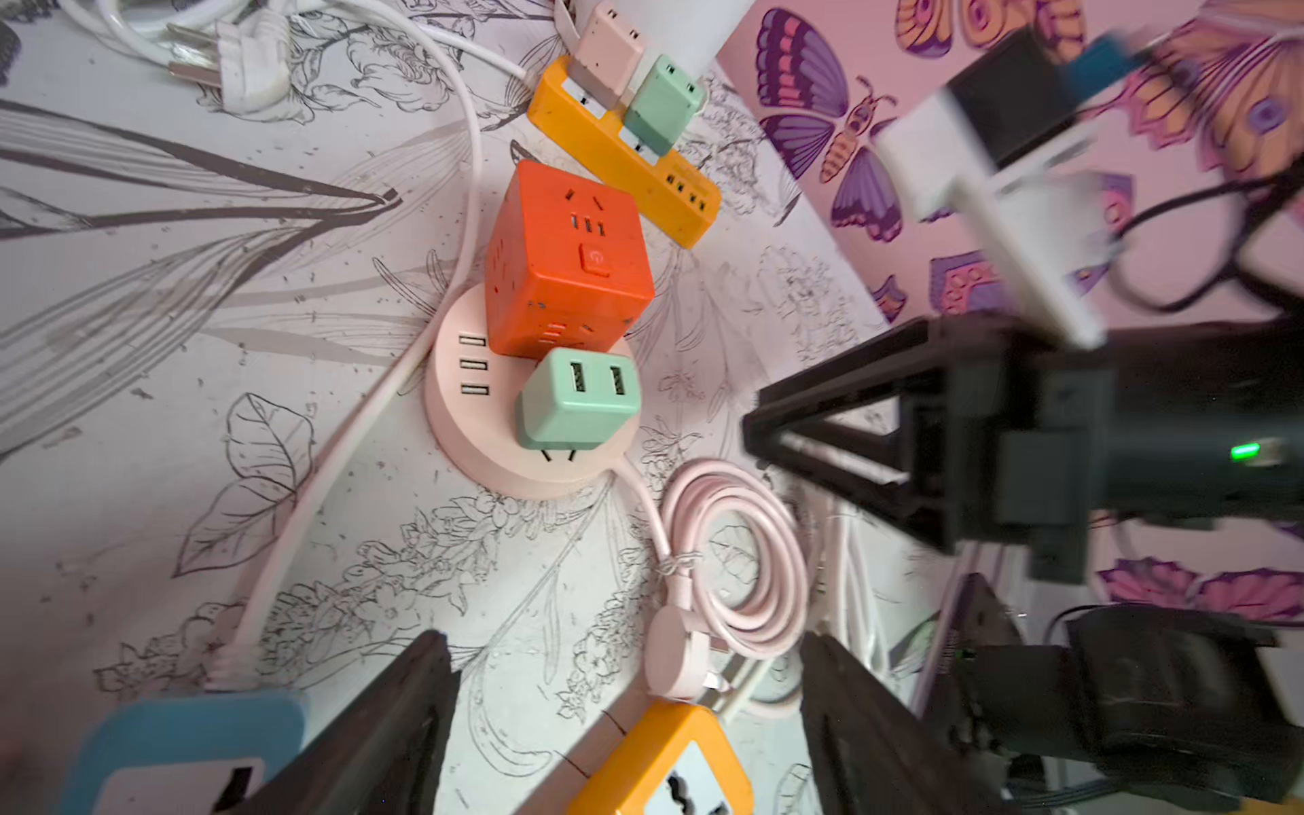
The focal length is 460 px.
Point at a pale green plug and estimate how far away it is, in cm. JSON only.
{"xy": [581, 397], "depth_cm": 17.8}
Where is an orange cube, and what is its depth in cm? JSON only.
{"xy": [568, 273], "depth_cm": 18.3}
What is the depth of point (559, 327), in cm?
20.4
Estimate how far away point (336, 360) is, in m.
0.206
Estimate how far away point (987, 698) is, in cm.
31.2
